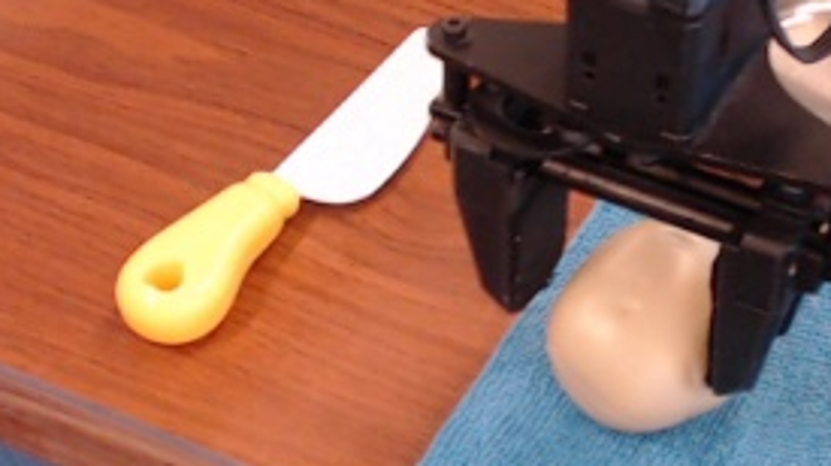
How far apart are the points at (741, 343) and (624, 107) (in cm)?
6.0
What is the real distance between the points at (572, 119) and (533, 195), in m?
0.042
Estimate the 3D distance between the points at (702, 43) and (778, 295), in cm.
5.8
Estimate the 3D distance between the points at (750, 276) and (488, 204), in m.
0.062
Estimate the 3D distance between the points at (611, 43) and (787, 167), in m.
0.043
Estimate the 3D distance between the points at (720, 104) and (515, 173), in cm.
5.0
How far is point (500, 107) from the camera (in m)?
0.393
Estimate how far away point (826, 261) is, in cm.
38.0
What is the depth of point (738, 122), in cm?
37.6
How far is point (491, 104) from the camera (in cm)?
39.3
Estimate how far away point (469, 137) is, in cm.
39.1
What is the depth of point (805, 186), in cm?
36.6
